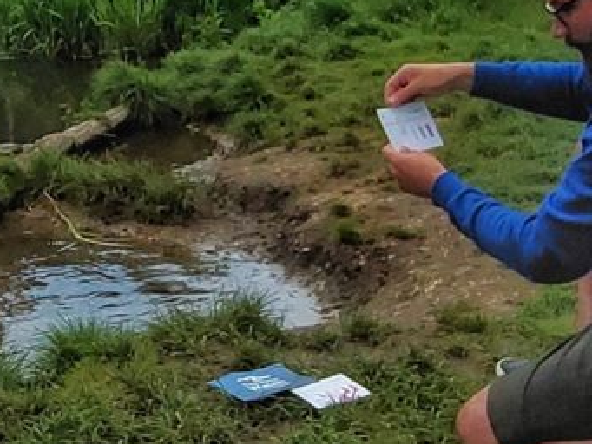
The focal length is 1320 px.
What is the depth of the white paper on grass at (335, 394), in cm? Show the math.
Edges: (291, 391), (370, 393)
Physical size ≈ 22.6 cm
Size in the image = √((370 − 291)² + (393 − 391)²) = 79 px
Depth = focal length × physical size / size in the image = 1320 × 22.6 / 79 = 377.6 cm
